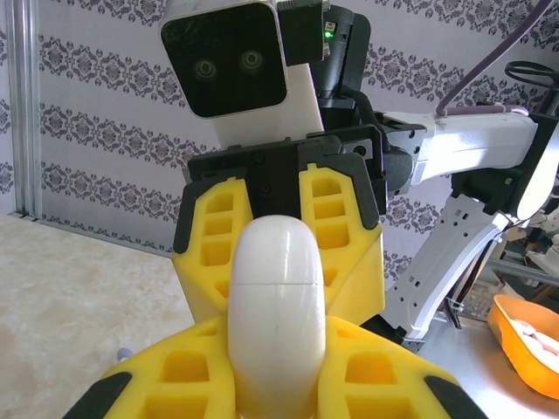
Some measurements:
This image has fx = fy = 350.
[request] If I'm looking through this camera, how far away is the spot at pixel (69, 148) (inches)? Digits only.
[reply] 30.0
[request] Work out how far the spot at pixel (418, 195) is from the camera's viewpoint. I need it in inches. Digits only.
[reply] 28.8
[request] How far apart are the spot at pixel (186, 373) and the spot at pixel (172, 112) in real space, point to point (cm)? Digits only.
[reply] 71.2
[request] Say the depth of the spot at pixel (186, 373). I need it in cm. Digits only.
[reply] 7.1
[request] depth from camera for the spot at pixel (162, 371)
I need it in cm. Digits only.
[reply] 6.5
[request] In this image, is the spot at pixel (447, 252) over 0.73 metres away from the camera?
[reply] No
